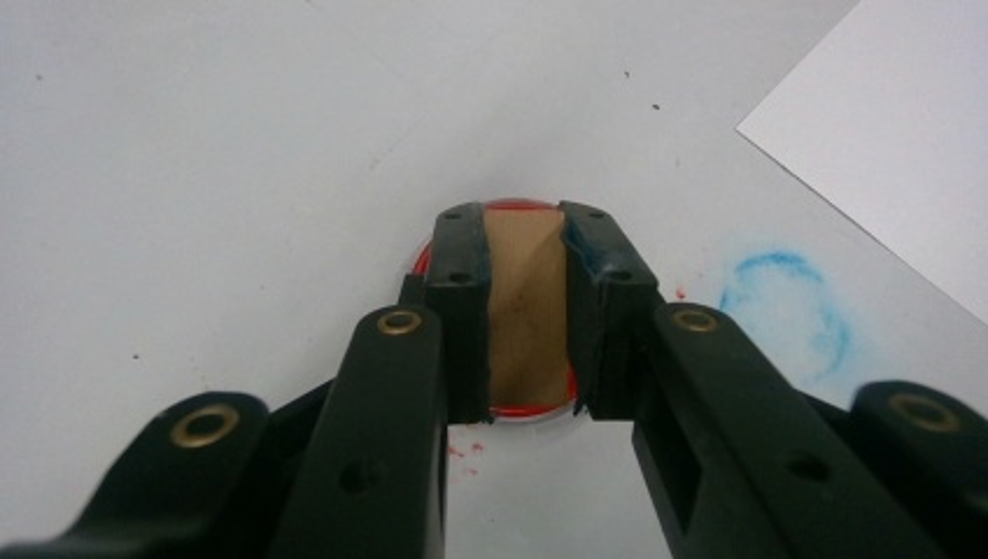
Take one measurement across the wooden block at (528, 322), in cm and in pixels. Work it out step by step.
True size: about 3.9 cm
Edge pixels: (524, 211), (531, 405)
Size in the image = sqrt((531 - 524)^2 + (405 - 211)^2) = 194 px
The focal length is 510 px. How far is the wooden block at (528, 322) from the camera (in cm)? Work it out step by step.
Depth = focal length * true size / size in the image = 510 * 3.9 / 194 = 10.3 cm
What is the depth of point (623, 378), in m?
0.087
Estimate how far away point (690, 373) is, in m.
0.067
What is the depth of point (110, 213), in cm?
21.5
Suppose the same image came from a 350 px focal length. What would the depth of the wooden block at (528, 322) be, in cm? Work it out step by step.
Depth = focal length * true size / size in the image = 350 * 3.9 / 194 = 7.0 cm
